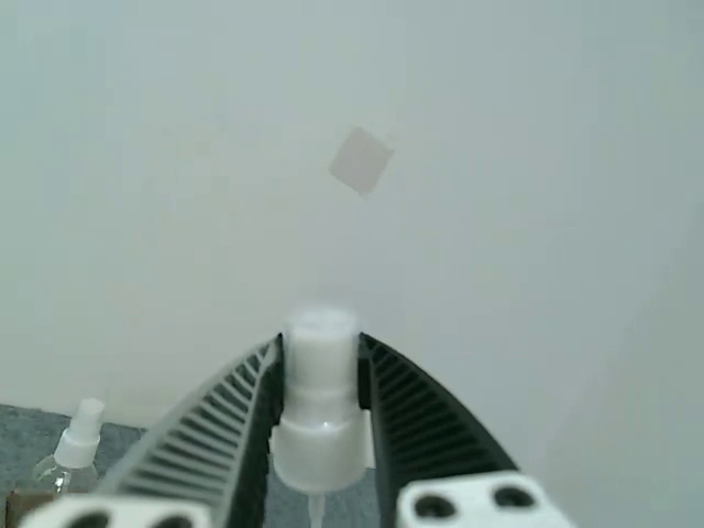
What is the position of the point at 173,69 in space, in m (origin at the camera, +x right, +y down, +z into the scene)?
(-0.169, -0.191, 0.475)

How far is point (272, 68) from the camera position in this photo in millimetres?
492

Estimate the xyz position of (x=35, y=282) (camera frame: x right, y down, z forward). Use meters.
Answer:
(-0.332, 0.013, 0.525)

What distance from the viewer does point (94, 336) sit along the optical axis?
560 millimetres

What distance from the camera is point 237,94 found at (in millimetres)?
494

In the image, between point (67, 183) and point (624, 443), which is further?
point (624, 443)

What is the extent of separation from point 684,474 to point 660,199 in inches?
13.96

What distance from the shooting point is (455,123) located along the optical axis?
0.55m

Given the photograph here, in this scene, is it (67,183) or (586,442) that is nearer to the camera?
(67,183)

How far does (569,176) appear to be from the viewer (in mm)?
594

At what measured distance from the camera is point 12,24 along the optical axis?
0.43 metres

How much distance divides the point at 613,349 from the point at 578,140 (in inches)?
12.38

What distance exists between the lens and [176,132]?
1.627ft

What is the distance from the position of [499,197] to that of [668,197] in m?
0.23

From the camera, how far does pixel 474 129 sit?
552 millimetres

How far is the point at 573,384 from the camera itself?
2.363 feet

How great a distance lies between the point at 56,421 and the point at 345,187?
40.2cm

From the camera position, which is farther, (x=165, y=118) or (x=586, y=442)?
(x=586, y=442)

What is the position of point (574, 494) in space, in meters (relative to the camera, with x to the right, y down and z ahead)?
(0.334, 0.334, 0.741)

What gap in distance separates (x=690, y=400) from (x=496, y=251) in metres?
0.32

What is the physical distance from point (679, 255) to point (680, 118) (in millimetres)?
184
